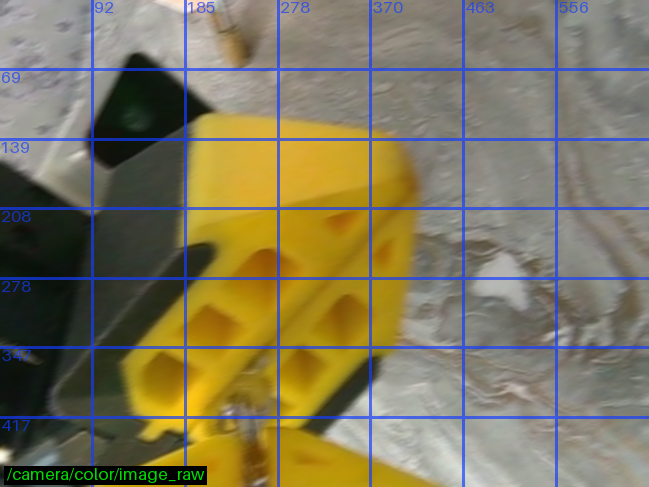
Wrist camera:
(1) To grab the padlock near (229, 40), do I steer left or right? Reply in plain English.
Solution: It's left for the padlock near (229, 40).
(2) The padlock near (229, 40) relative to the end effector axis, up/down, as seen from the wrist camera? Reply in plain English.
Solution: About 2.3 cm up.
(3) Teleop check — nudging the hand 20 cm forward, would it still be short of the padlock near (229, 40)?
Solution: Yep.
